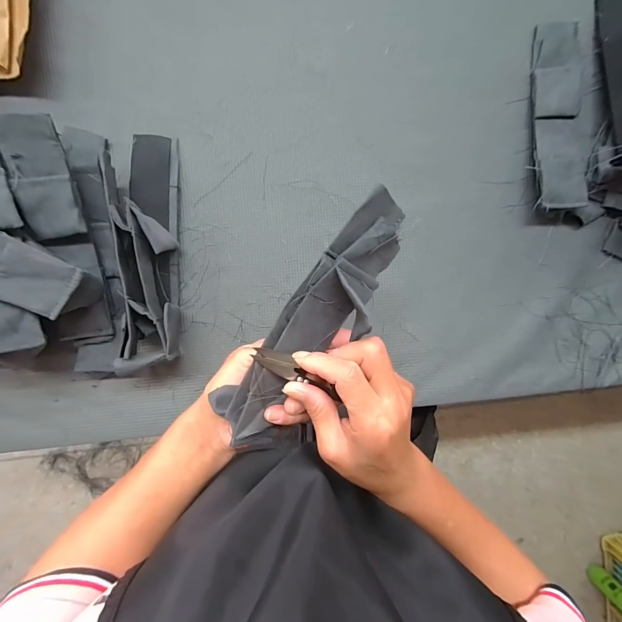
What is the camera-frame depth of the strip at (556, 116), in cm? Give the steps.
Edge pixels: (551, 22), (561, 210)
True span across the line of sight ≈ 20.0 cm
Apparent span = √((561 - 551)² + (210 - 22)²) = 188 px
Focal length ≈ 320 px
Depth = focal length · true span / apparent span = 320 · 20.0 / 188 = 34.0 cm
